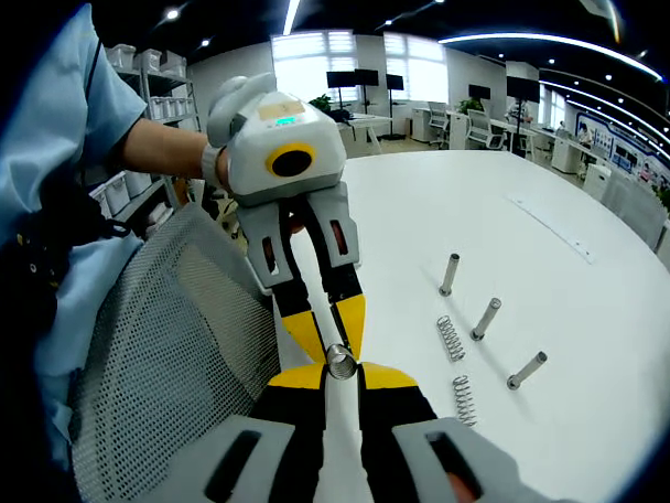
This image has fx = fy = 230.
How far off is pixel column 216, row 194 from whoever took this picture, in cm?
176.1 centimeters or so.
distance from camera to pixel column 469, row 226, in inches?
15.3 inches from the camera.
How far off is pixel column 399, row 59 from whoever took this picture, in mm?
Maybe 3473 millimeters.
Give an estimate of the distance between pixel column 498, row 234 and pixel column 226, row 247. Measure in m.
Estimated: 0.463 meters.
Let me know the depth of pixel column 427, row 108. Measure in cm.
That's 407.3 centimeters.
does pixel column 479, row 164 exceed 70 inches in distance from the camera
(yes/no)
no
